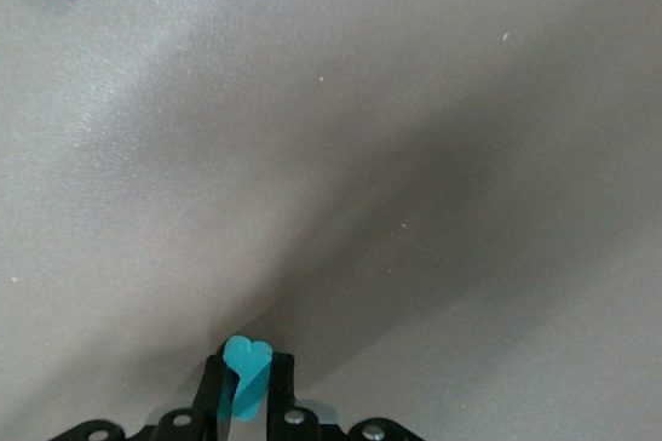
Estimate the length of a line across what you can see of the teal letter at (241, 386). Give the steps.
Physical span ≈ 2.6 cm
Opposite edges: (237, 416), (250, 340)
Apparent span = √((250 − 237)² + (416 − 340)²) = 77 px
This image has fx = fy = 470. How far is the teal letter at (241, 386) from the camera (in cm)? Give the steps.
Distance = focal length × physical span / apparent span = 470 × 2.6 / 77 = 15.9 cm
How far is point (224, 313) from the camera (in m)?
0.154
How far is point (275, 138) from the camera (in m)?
0.143
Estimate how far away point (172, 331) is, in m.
0.154
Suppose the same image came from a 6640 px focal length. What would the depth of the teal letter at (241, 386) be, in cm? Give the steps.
Distance = focal length × physical span / apparent span = 6640 × 2.6 / 77 = 224.2 cm
